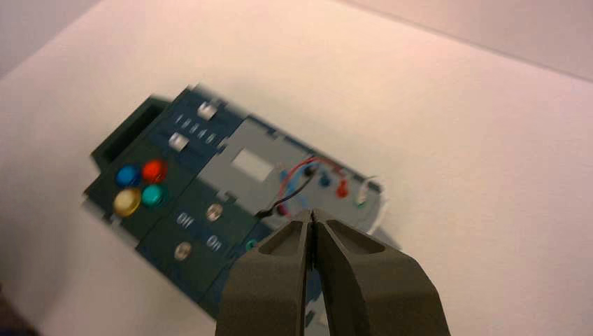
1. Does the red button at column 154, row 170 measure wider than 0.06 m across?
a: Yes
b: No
b
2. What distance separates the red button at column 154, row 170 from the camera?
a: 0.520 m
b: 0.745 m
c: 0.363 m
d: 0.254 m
c
